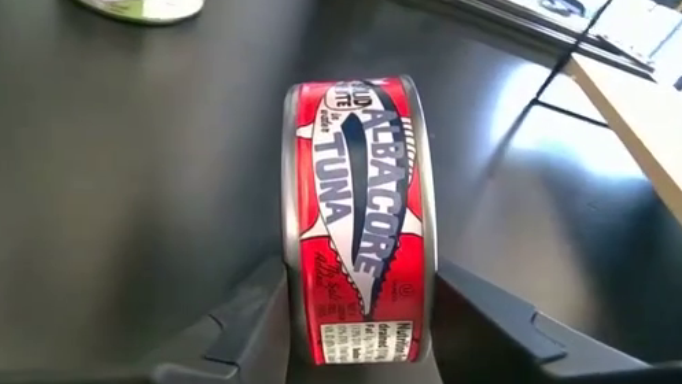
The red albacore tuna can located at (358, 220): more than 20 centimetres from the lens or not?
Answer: nope
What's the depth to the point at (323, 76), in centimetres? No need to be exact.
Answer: 29 centimetres
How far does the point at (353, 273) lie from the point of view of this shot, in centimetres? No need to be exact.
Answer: 10 centimetres
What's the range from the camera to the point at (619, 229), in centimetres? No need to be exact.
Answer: 29 centimetres
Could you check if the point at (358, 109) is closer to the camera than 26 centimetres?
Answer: yep
